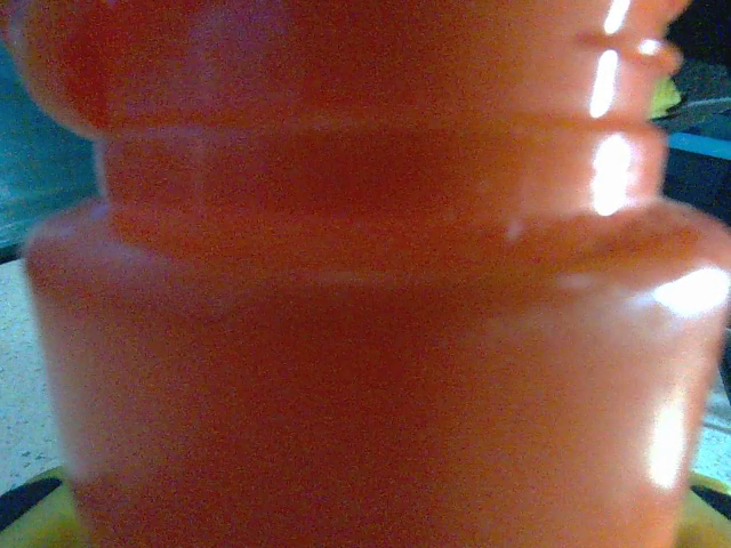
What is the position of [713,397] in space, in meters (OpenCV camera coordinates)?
(0.342, 0.122, 0.432)

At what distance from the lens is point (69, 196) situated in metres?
0.53

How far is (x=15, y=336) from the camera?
14.73 inches

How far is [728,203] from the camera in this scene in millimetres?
514

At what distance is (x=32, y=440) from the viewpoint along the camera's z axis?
0.959 ft

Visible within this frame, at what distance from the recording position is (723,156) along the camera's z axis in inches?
19.62

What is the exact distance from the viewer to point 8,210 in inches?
18.78

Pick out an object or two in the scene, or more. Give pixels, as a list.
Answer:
- orange bottle (366, 287)

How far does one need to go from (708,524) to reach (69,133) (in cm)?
62.4

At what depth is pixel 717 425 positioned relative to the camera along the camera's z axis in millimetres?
397

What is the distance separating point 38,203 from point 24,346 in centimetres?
21.5

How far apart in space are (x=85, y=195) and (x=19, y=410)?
322mm

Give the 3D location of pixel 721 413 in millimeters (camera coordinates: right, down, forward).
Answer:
(333, 132, 412)

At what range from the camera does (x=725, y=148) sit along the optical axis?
19.55 inches
